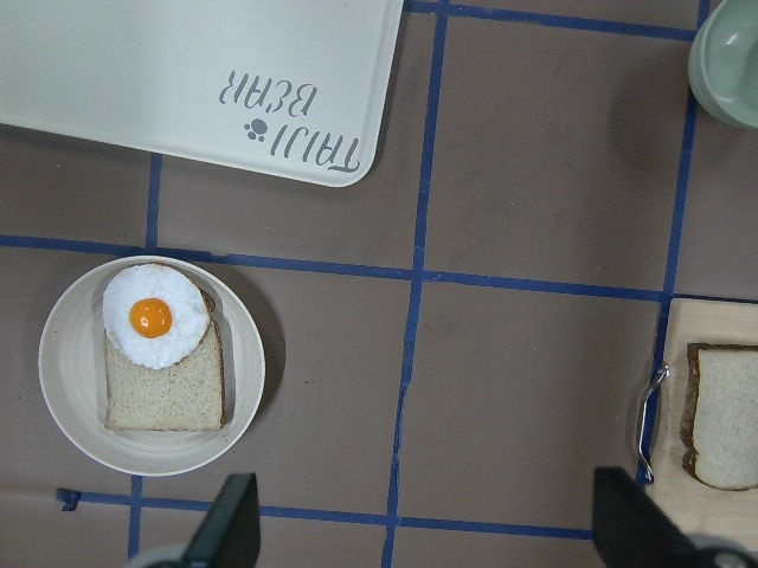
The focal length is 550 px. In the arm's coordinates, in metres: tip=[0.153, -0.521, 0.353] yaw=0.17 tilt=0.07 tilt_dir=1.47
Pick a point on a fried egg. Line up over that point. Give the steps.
Fried egg: at (156, 318)
Going straight down, the gripper lands at: (389, 334)
Offset right in the image ≈ -0.203 m
Offset up in the image ≈ 0.023 m
Image right, in the arm's axes = (cos(yaw), sin(yaw)) = (cos(0.17), sin(0.17)) = (0.986, 0.169)
Image up, in the arm's axes = (-sin(yaw), cos(yaw)) = (-0.169, 0.986)
Move = offset right × image right + offset up × image up = -0.203 × (0.986, 0.169) + 0.023 × (-0.169, 0.986) = (-0.204, -0.012) m
Target = tip + move = (0.153, -0.521) + (-0.204, -0.012) = (-0.051, -0.533) m
Distance to move = √((-0.204)² + (-0.012)²) = 0.204 m
Lined up before the move (within 0.02 m)? 0.204 ≥ 0.02, so no
